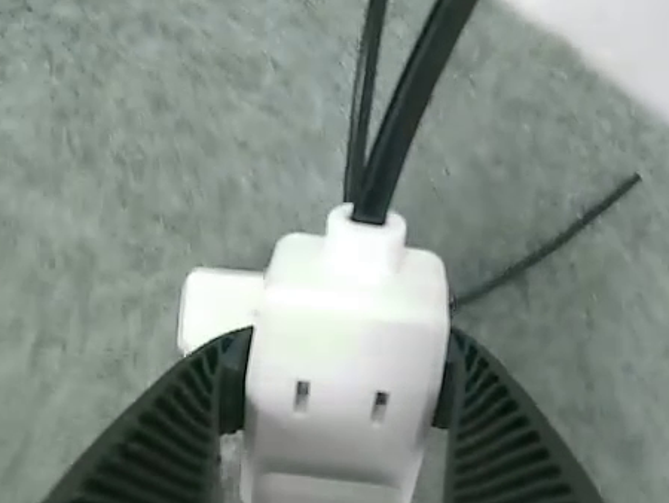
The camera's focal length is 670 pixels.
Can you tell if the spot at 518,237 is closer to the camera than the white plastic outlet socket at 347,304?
Nope.
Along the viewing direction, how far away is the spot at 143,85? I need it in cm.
The depth is 22.2 centimetres.
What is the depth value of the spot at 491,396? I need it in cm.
11.0 centimetres from the camera.
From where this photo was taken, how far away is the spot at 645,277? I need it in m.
It's 0.254 metres away.
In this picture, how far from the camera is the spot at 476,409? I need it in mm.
Estimated at 107 millimetres.
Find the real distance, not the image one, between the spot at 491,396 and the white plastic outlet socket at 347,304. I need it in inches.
approx 1.1 inches
